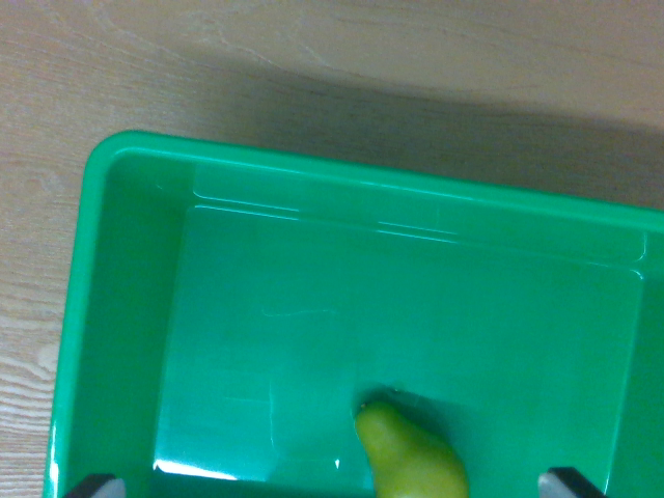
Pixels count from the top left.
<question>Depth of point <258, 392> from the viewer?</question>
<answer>468 mm</answer>
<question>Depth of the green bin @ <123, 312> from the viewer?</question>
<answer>383 mm</answer>
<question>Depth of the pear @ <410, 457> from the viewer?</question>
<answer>427 mm</answer>
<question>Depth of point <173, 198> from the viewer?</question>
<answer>431 mm</answer>
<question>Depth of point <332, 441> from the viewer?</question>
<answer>474 mm</answer>
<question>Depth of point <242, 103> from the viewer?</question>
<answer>459 mm</answer>
